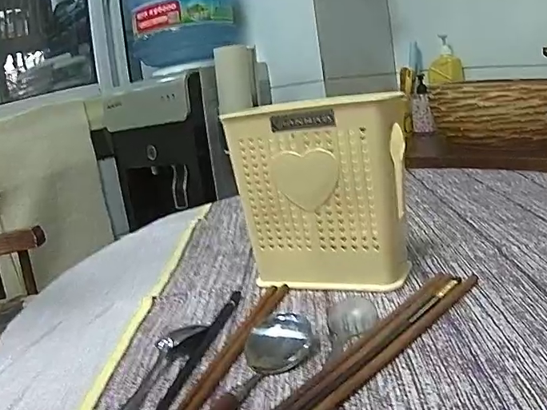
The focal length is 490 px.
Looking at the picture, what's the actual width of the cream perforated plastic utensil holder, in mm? 135 millimeters
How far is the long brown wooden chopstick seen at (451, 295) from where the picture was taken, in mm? 369 millimeters
